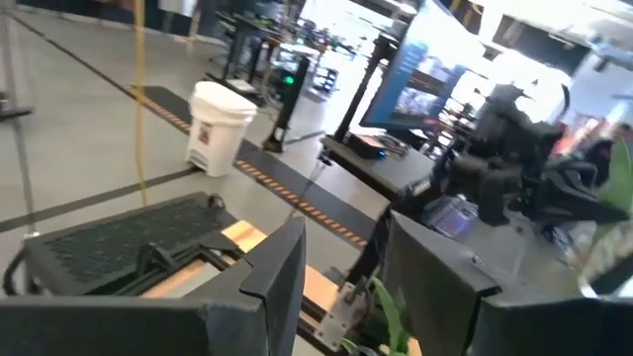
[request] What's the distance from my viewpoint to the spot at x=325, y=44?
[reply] The spot at x=325, y=44 sits about 5.02 m away.
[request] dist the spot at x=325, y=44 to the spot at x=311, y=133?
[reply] That's roughly 1.80 m.
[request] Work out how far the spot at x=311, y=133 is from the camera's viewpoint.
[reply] Depth: 4.13 m.
